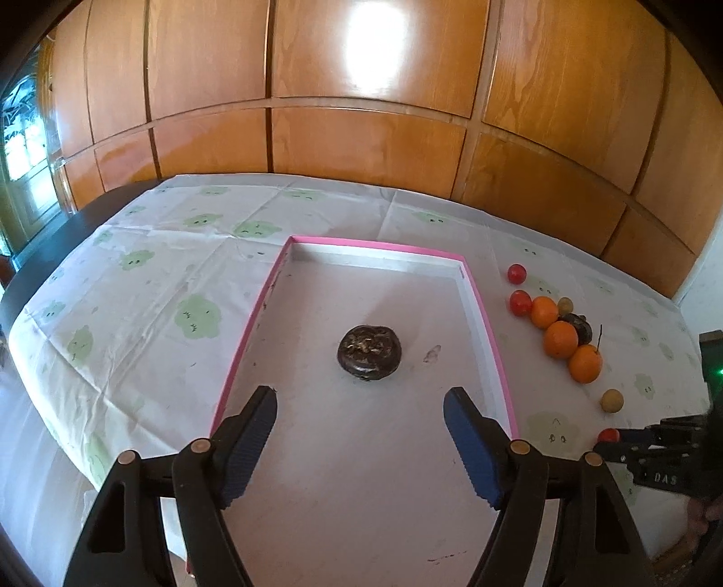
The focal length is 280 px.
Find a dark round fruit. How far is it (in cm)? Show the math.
Location: (370, 351)
Edge pixels: (337, 350), (401, 355)
Size in pixels = √((401 − 337)² + (355 − 350)²) = 64 px
True size ≈ 4.5 cm
Distance from the camera = focal length × true size ÷ size in pixels = 280 × 4.5 ÷ 64 = 19.7 cm
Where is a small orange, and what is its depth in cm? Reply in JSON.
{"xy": [561, 337], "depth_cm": 22.1}
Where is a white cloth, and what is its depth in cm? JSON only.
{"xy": [124, 345], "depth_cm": 19.7}
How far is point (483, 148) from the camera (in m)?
0.390
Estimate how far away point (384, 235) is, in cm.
34.9
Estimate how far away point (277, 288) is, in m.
0.249
